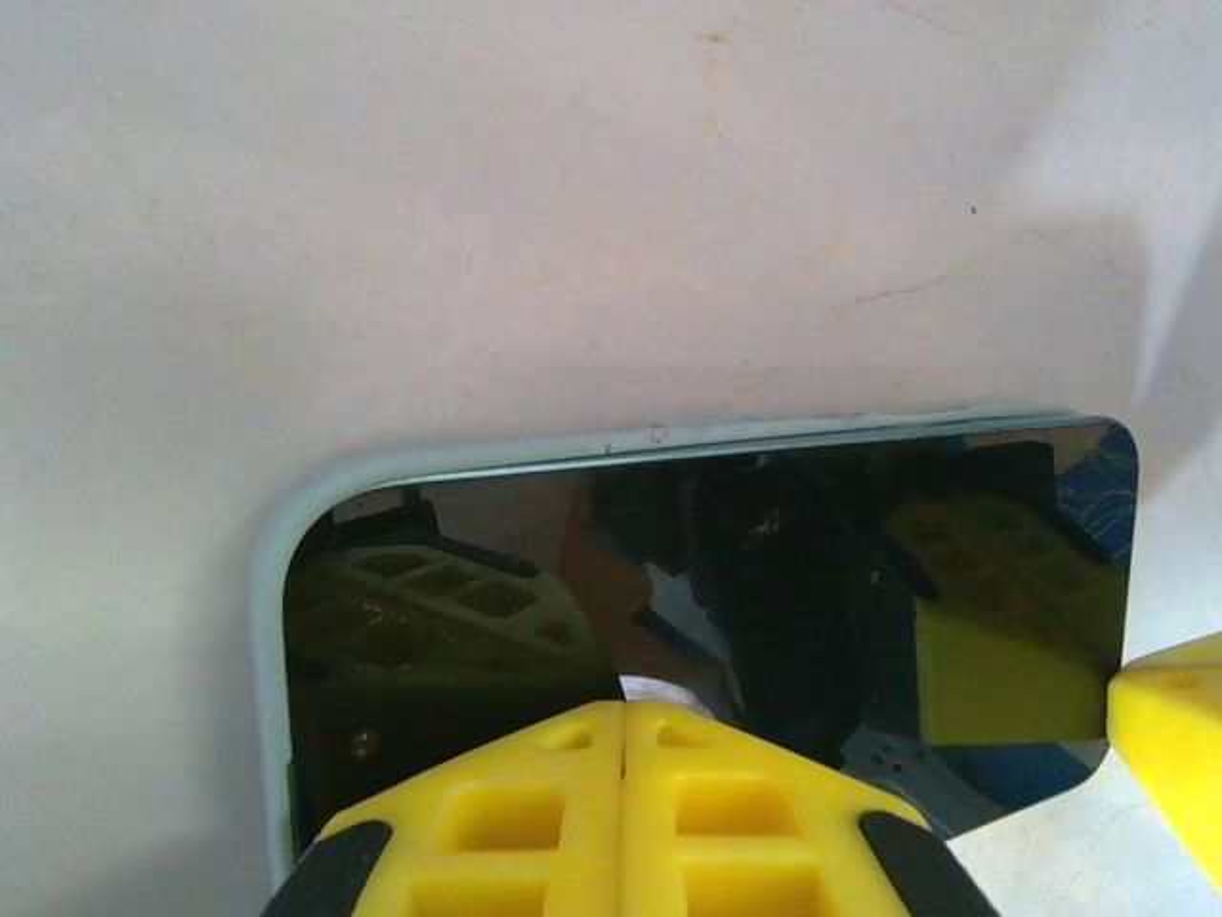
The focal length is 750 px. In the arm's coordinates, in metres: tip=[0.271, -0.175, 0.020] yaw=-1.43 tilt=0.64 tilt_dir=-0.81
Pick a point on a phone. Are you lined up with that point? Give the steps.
Phone: pixel (762, 574)
Where the gripper would land if lowered straight down: (587, 709)
Offset right in the image: about 0.025 m
Offset up in the image: about 0.017 m
Image right, in the arm's axes = (cos(yaw), sin(yaw)) = (cos(-1.43), sin(-1.43)) = (0.140, -0.990)
Image up, in the arm's axes = (-sin(yaw), cos(yaw)) = (0.990, 0.140)
Move = offset right * image right + offset up * image up = 0.025 * (0.140, -0.990) + 0.017 * (0.990, 0.140) = (0.020, -0.022) m
Target = tip + move = (0.271, -0.175) + (0.020, -0.022) = (0.291, -0.197) m
Length of the move = sqrt(0.020^2 + (-0.022)^2) = 0.030 m
Lined up (within 0.02 m)? 0.030 >= 0.02, so no
